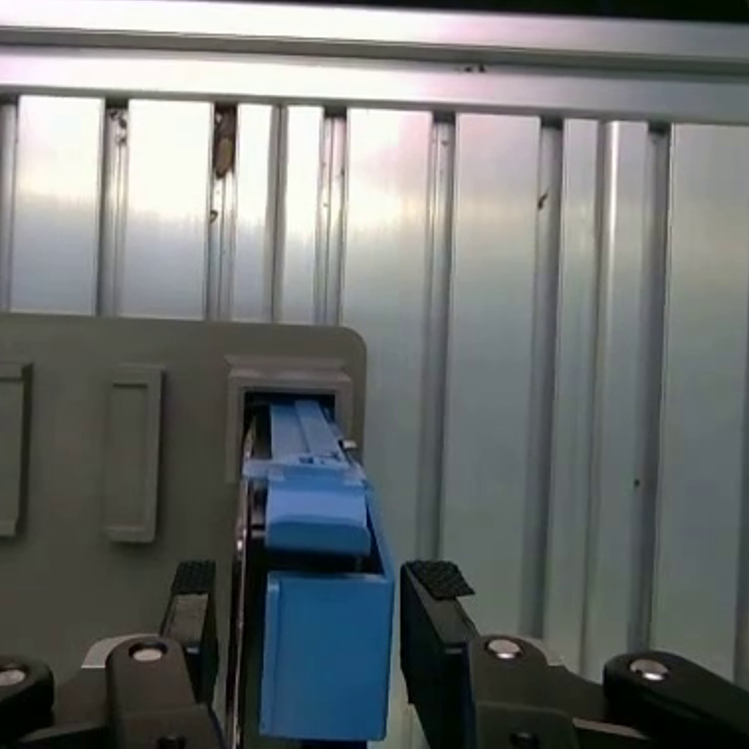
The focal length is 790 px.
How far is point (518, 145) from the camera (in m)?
0.29
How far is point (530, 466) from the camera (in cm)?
28.9
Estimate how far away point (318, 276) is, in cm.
28.8
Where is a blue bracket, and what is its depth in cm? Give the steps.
Position in the image: (325, 619)
Opposite edges: (268, 574), (393, 567)
Span in pixels = √((393 − 268)² + (574 − 567)²) = 125 px
Real span ≈ 2.1 cm
Depth = focal length × real span / span in pixels = 790 × 2.1 / 125 = 13.3 cm
